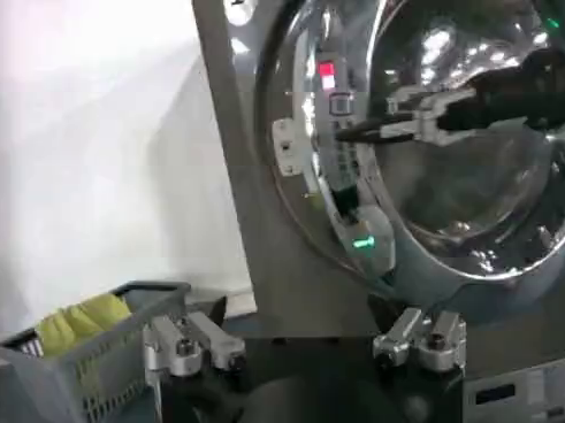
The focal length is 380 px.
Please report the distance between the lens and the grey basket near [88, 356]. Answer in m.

~0.929 metres

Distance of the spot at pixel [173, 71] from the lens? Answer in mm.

~1268 millimetres

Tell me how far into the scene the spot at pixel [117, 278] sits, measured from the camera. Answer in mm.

~1389 millimetres

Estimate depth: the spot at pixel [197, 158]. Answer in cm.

~133.7 centimetres

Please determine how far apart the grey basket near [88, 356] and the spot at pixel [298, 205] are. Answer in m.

~0.719 metres

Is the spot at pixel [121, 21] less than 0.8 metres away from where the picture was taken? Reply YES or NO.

NO

